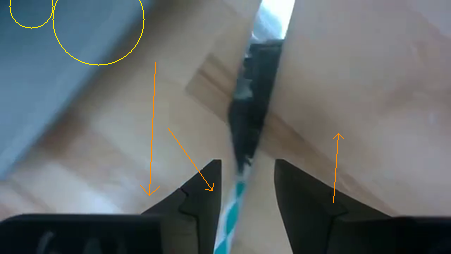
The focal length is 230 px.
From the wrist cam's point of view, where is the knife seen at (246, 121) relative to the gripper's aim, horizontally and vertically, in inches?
0.0 inches left, then 0.7 inches up

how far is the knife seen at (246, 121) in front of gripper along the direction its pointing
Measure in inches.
Around 0.7 inches

